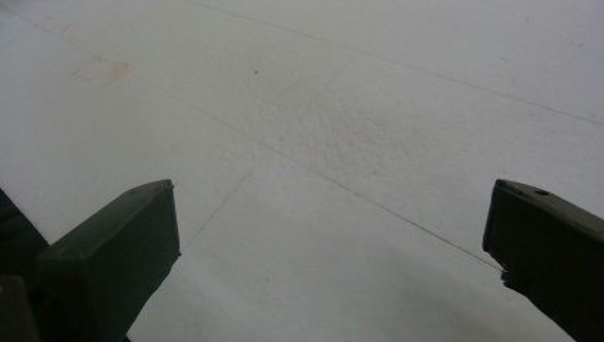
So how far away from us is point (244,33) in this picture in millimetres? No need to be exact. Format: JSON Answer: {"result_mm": 243}
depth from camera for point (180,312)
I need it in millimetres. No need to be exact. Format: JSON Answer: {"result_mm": 139}
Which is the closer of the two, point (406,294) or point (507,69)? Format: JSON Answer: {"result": "point (406,294)"}
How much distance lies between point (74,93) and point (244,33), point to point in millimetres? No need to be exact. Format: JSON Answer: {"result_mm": 138}
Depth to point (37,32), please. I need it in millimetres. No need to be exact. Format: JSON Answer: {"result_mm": 293}
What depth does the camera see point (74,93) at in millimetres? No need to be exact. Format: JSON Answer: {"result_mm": 235}
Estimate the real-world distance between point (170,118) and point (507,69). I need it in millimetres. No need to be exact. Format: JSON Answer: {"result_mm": 215}
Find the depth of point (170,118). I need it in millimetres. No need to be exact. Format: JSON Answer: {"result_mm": 205}
